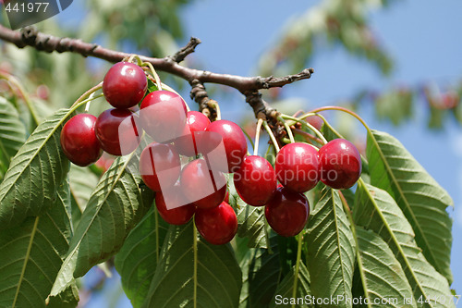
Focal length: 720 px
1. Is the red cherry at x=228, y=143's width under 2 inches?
Yes
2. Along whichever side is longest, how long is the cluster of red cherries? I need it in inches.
Best guess, 5.0 inches.
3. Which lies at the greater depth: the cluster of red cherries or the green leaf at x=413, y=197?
It would be the green leaf.
